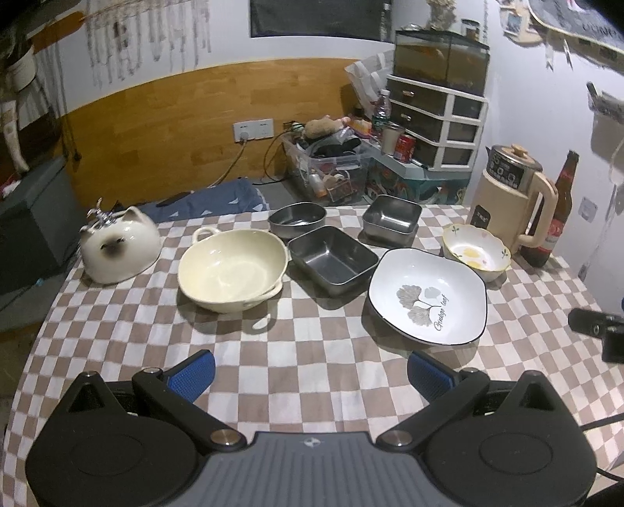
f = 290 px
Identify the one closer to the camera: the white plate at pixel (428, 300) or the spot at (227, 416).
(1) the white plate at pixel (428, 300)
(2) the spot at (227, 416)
2
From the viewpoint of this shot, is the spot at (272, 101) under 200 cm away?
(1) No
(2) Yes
2
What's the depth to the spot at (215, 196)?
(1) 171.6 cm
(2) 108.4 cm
2
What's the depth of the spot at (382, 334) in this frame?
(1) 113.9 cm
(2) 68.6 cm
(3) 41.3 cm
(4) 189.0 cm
3
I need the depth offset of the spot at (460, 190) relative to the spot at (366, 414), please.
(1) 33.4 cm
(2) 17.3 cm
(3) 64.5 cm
3
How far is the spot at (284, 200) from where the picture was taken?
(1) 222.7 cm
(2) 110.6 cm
2
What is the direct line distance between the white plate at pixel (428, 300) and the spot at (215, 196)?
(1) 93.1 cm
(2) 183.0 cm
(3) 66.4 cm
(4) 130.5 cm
1
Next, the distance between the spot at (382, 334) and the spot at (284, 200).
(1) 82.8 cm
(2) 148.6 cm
1
